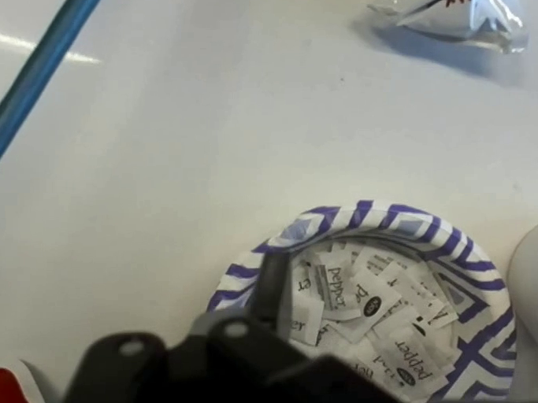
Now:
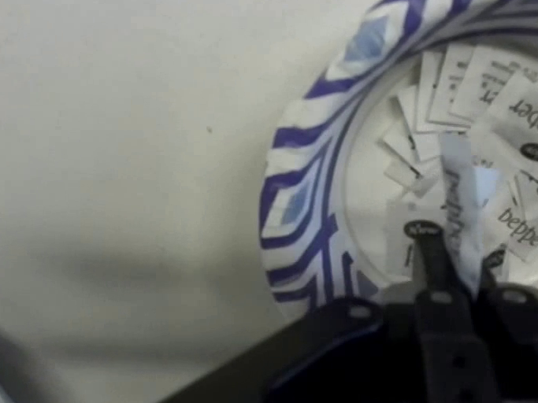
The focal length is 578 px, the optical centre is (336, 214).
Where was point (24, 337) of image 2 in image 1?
hidden
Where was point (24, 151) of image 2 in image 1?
[103, 280]
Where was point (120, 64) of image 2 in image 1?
[171, 234]
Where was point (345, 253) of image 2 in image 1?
hidden
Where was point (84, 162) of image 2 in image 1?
[139, 290]
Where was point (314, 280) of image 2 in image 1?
hidden
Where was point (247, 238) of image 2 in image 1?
hidden
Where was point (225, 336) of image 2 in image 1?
out of view
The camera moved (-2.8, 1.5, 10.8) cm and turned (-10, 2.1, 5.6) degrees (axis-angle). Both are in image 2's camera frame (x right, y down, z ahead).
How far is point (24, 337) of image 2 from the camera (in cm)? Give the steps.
Match in image 1: hidden, so can't triangulate
Depth by eye ≈ 21.3 cm
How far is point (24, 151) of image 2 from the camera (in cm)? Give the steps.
Match in image 1: (103, 280)
Lens distortion: small
Without the rotation = (103, 280) rotated by (10, -2.1, -5.6) degrees = (83, 203)
Shift in x = 83 - 24 = 59 px
Pixels from centre = 83 - 336 = -253 px
Depth = (focal length × move right - pixels from centre × move ahead) / shift = (578 × (-2.8) - (-253) × 10.8) / 59 = (-1618.4 - (-2732.4)) / 59 = 1114 / 59 = 18.9 cm
